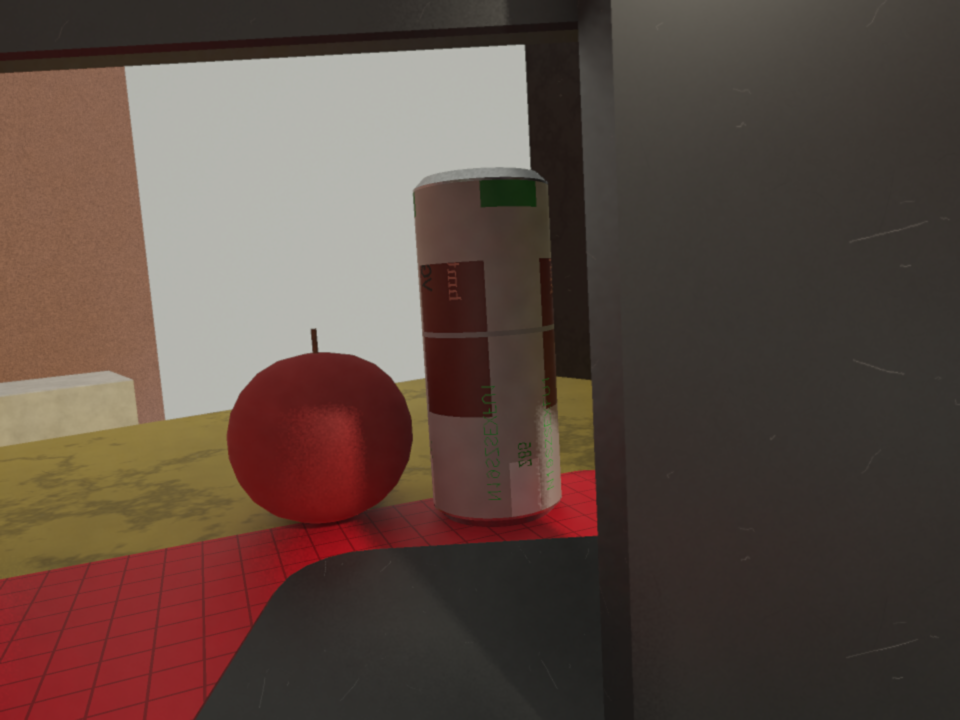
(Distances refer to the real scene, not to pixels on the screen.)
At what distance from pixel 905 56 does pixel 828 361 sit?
0.137 feet

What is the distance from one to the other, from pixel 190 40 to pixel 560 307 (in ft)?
2.142

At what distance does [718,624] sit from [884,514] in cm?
2.9

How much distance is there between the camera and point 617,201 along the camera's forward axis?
90 mm

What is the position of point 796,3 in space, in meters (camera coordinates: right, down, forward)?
(0.042, -0.047, 0.087)

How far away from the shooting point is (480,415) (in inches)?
9.60

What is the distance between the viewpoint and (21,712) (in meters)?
0.154

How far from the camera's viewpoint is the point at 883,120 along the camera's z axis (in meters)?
0.089

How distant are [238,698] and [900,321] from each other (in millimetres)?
141

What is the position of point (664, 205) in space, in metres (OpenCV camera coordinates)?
(0.025, -0.021, 0.090)

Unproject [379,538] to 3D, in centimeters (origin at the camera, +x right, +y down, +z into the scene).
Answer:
(-3.8, 6.7, 24.8)

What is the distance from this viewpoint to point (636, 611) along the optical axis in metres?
0.096

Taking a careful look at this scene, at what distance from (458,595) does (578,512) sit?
0.317 feet

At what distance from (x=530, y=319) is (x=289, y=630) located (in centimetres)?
13.3

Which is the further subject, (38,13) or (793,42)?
(38,13)

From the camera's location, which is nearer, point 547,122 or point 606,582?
point 606,582

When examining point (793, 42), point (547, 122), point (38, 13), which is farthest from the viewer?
point (547, 122)

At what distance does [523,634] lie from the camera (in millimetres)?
156

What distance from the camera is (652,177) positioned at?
0.089 metres

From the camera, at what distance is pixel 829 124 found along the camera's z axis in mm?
89

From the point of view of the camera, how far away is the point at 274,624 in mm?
168

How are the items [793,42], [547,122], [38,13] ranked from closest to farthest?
[793,42]
[38,13]
[547,122]

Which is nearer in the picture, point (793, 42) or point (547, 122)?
point (793, 42)
